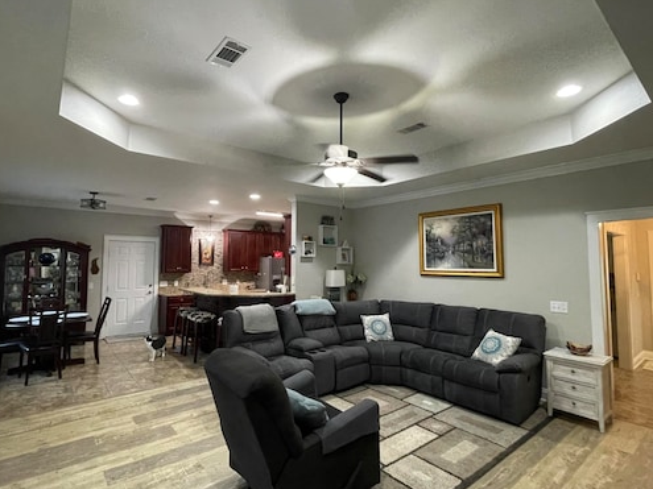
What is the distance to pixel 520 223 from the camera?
462 centimetres

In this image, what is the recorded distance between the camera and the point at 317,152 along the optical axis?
4.45 metres

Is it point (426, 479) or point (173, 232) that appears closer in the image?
point (426, 479)

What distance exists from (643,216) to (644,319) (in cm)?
338

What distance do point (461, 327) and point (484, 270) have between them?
32.9 inches

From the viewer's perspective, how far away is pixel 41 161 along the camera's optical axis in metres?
3.80

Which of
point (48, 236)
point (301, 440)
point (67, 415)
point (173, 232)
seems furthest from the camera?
point (173, 232)

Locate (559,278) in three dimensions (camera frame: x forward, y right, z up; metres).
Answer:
(4.29, 2.63, -0.39)

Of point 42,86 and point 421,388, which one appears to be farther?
point 421,388

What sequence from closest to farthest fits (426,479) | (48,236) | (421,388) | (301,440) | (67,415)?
(301,440) → (426,479) → (67,415) → (421,388) → (48,236)

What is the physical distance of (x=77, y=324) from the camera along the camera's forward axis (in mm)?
5959

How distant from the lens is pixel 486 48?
2.39 metres

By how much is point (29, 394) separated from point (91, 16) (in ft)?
14.0

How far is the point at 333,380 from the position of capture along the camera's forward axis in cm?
430

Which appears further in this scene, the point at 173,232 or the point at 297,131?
the point at 173,232

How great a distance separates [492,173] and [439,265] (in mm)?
1473

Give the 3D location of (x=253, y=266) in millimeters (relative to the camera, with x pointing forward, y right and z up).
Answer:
(8876, -1830, -551)

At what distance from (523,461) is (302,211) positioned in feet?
14.0

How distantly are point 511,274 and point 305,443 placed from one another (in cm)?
362

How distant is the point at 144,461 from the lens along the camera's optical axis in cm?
279

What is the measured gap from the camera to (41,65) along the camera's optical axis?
1921 millimetres

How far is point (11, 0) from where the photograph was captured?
4.68 ft

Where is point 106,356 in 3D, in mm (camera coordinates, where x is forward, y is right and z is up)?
(5751, -3644, -1844)
